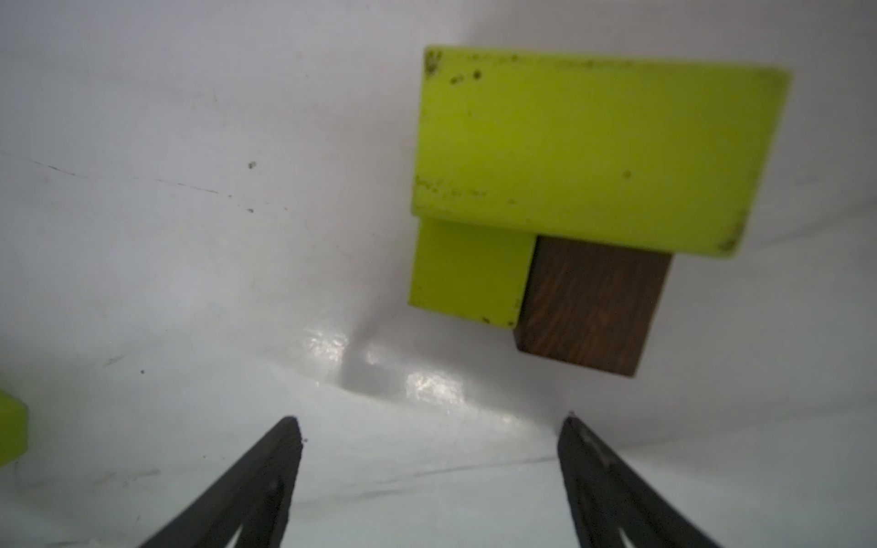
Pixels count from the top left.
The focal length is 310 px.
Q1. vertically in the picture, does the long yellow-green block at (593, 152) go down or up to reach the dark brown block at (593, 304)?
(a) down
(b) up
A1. a

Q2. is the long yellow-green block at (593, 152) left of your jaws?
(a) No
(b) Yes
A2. a

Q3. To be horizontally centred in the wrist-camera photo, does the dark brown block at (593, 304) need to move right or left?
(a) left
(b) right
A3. a

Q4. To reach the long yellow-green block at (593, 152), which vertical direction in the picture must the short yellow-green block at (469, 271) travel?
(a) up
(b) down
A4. a

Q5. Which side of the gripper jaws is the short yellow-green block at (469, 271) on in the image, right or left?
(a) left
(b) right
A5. b

